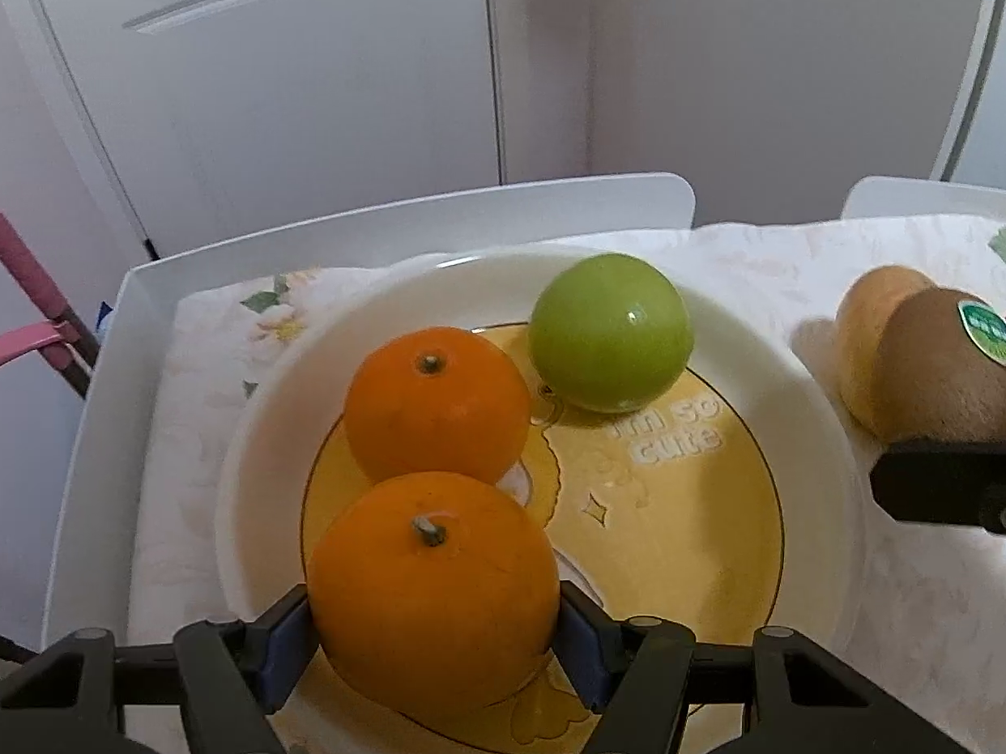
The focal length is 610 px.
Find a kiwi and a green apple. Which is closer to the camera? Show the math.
Kiwi: at (953, 377), depth ≈ 9.3 cm
Green apple: at (609, 333), depth ≈ 18.0 cm
Comparison: 9.3 < 18.0
Closer to the camera: kiwi
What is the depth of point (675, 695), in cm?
7.6
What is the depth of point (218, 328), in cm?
25.3
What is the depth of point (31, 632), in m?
0.670
